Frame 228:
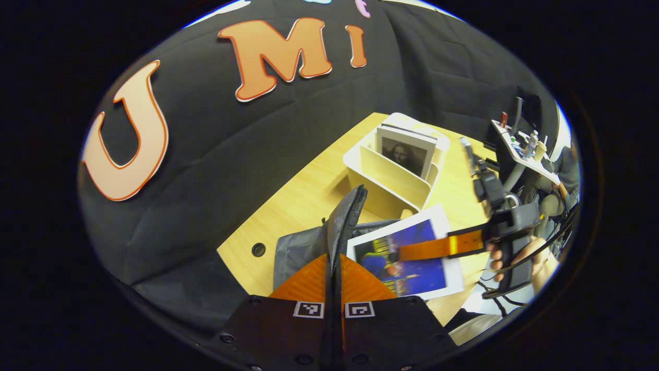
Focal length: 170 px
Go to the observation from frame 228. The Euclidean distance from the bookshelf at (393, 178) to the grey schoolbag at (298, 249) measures thirty-six centimetres.
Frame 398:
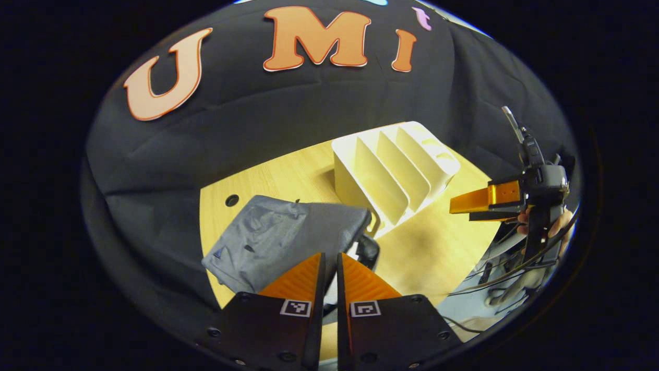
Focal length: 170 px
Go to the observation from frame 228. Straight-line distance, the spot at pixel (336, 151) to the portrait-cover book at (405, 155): thirty-seven centimetres.
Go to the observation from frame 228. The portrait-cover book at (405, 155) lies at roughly forty-three centimetres from the camera.
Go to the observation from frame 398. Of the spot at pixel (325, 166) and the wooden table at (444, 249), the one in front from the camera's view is the wooden table at (444, 249).
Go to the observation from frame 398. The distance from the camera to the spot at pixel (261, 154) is sixty-two centimetres.
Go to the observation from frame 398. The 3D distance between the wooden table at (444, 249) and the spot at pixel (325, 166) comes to fifty-three centimetres.
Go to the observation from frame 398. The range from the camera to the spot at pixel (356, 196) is forty-one centimetres.
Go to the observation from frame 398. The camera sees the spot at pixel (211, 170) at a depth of fifty-three centimetres.
